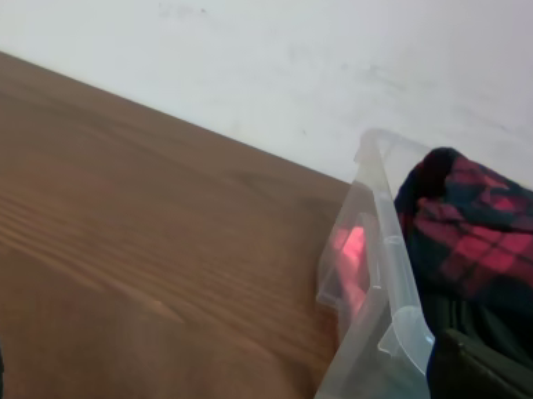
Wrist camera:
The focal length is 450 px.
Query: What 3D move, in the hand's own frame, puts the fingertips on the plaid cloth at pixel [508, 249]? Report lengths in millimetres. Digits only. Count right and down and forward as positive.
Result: 176, 69, 148
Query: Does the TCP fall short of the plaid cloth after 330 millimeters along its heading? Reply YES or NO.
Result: NO
